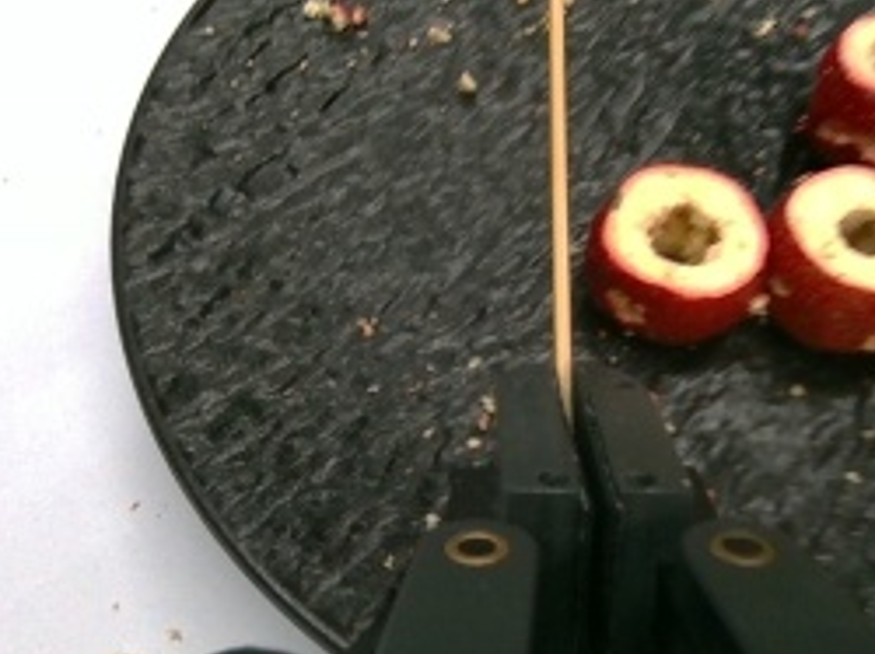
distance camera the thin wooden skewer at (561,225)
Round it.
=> ~14 cm
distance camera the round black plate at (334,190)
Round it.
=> ~14 cm
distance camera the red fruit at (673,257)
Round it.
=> ~13 cm
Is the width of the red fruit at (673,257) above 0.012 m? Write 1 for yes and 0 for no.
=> 1
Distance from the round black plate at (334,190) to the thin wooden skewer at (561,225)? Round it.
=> ~4 cm
